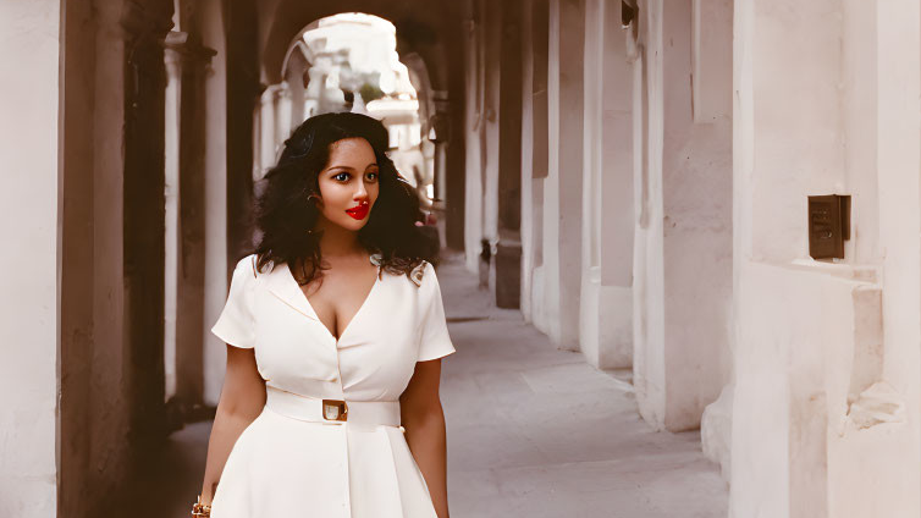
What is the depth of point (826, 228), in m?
5.617
